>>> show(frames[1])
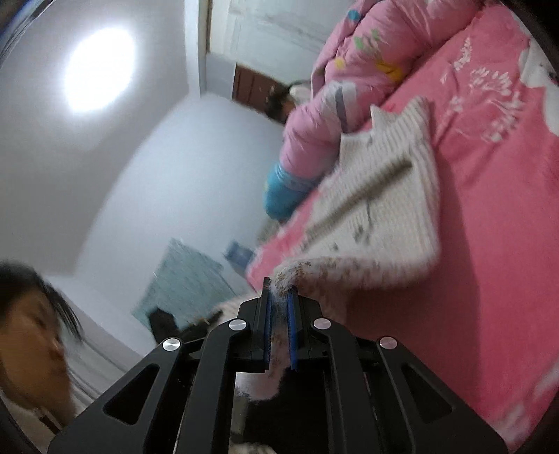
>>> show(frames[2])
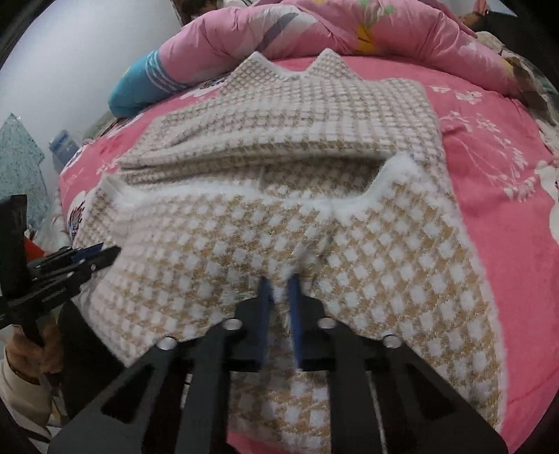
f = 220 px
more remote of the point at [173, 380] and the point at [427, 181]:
the point at [427, 181]
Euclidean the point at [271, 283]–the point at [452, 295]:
0.1m
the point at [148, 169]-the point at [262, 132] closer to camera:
the point at [262, 132]
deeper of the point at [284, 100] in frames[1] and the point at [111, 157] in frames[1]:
the point at [111, 157] in frames[1]
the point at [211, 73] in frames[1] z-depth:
2.5m
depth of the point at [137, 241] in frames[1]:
2.3m
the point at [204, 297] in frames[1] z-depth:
2.4m
